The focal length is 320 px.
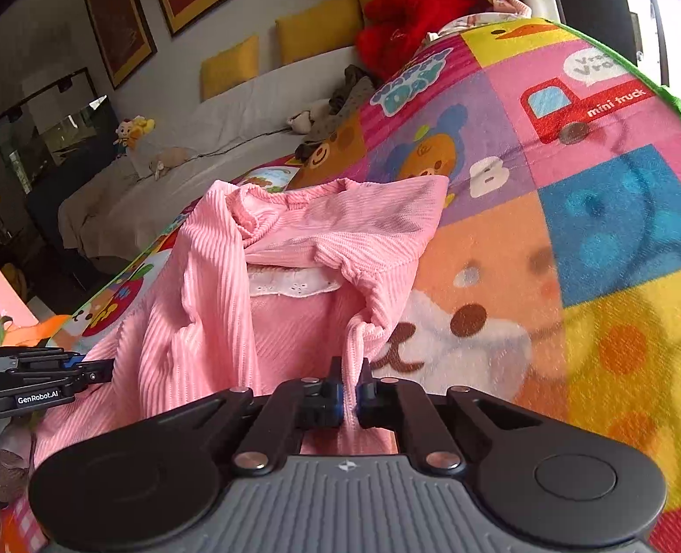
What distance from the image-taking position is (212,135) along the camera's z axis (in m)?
1.406

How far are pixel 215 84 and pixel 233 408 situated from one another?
5.705 feet

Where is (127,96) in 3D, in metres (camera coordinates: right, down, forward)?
(-1.569, -1.334, 1.735)

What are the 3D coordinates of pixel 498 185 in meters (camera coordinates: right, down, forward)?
(0.119, -0.070, 0.218)

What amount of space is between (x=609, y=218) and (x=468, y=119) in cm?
19.2

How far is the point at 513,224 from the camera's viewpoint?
0.610ft

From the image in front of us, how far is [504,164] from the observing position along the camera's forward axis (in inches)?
8.86

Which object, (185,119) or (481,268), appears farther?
(185,119)

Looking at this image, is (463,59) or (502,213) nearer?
(502,213)

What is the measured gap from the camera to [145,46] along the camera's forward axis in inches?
55.14

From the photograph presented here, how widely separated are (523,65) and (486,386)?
310 mm

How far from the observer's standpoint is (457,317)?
0.567 feet

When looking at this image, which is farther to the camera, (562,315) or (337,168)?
(337,168)

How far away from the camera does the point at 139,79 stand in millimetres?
1600

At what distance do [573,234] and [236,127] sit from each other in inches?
57.69

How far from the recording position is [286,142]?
0.972 metres

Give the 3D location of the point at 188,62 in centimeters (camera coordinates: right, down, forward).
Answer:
(-87.4, -122.7, 141.3)

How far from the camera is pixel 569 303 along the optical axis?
127mm

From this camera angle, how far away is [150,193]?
1.232m

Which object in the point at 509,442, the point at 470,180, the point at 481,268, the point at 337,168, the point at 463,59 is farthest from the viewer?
the point at 337,168

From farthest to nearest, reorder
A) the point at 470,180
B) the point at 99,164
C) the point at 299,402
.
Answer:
the point at 99,164 > the point at 470,180 > the point at 299,402

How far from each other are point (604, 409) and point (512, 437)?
0.071 metres

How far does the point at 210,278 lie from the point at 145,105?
7.687 ft
